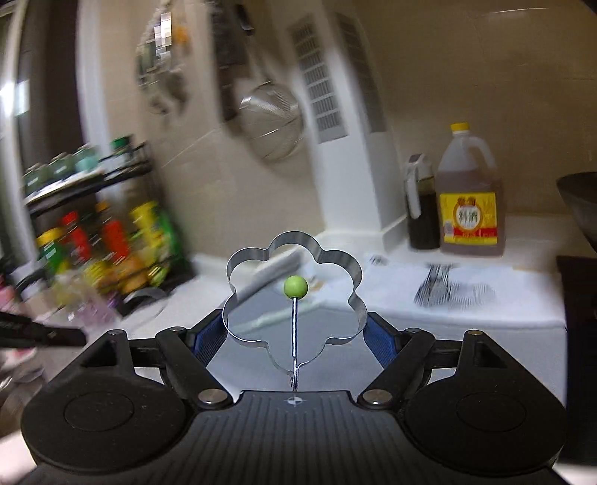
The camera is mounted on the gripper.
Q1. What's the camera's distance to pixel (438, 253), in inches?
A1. 20 in

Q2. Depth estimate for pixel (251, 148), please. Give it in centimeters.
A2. 49 cm

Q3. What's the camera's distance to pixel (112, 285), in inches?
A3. 22 in

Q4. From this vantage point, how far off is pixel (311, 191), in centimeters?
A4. 60 cm

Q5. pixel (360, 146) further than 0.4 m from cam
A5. yes

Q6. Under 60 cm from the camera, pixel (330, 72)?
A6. yes

